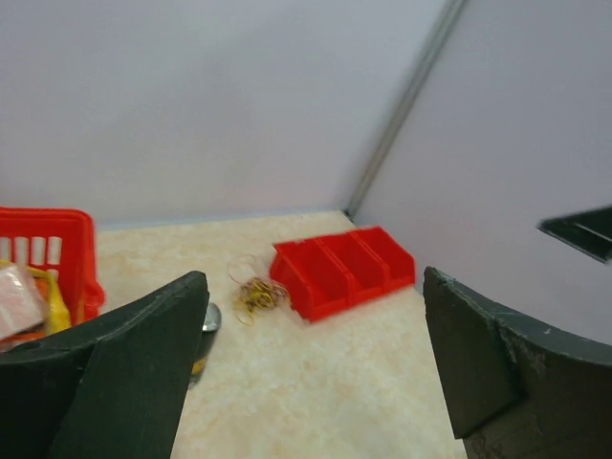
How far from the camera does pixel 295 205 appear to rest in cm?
107.7

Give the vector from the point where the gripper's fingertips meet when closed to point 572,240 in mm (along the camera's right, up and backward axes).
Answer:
(295, 8, -268)

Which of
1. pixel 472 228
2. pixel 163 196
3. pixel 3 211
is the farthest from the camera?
pixel 472 228

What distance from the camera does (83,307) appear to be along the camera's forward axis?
36.7 cm

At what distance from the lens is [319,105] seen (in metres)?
0.90

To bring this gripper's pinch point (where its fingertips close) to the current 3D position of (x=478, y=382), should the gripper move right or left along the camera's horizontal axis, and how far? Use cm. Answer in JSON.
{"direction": "right", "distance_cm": 4.3}

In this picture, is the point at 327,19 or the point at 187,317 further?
the point at 327,19

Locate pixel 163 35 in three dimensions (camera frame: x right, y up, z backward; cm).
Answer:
(-24.5, 32.2, -61.3)

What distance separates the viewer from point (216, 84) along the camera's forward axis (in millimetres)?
718

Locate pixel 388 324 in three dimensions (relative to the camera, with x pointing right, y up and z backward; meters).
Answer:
(0.177, -0.214, -0.847)

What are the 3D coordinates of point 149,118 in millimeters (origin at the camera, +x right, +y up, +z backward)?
(-299, 208, -687)

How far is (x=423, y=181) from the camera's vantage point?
1029 mm

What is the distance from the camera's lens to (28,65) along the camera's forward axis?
540mm

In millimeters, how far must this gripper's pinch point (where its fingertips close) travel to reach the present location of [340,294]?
678

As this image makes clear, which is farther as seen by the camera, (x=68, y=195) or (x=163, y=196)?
(x=163, y=196)

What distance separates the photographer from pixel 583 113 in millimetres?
732

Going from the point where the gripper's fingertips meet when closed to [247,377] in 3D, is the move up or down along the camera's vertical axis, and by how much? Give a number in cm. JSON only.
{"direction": "down", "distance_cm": 22.6}

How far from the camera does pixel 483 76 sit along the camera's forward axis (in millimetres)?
874

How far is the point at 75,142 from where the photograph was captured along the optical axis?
2.102ft

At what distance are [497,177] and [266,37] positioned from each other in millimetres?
602

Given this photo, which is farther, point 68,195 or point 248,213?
point 248,213

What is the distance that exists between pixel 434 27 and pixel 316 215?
1.919ft

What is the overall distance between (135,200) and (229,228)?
223mm

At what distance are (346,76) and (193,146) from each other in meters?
0.39

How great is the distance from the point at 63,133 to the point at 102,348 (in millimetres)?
687

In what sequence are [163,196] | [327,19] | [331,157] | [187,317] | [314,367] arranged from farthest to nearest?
[331,157]
[163,196]
[327,19]
[314,367]
[187,317]

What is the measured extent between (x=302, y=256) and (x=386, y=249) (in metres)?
0.26
